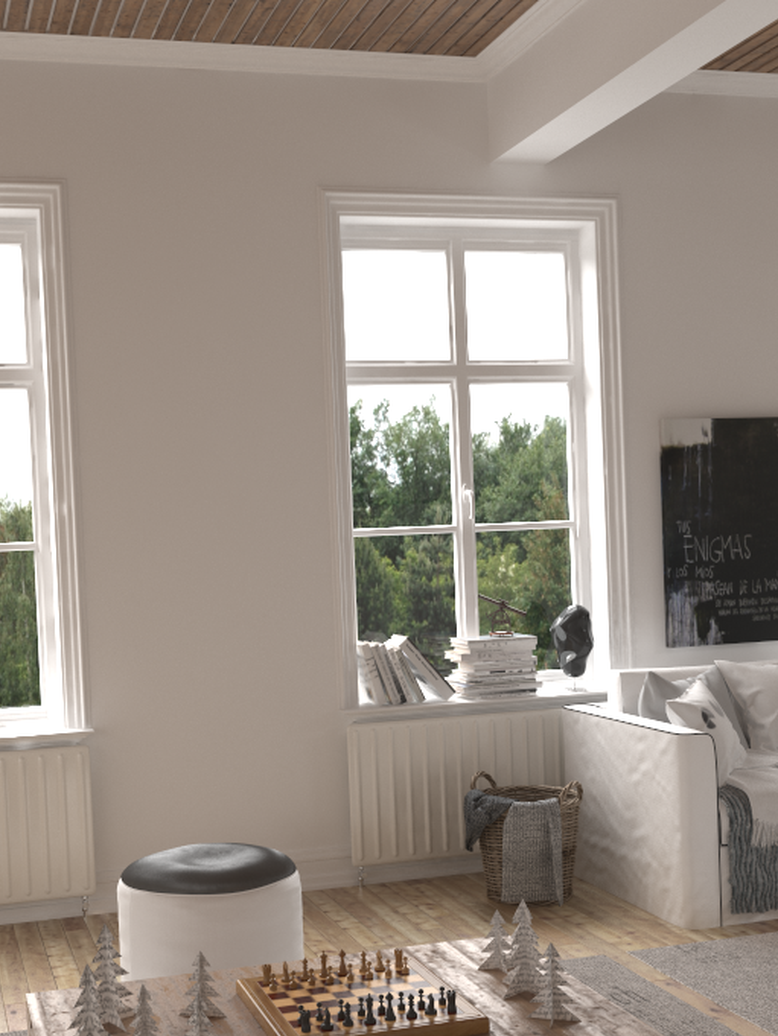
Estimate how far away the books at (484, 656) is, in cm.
529.1
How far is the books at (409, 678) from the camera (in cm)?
518.7
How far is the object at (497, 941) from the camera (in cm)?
311.5
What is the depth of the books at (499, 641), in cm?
526.6
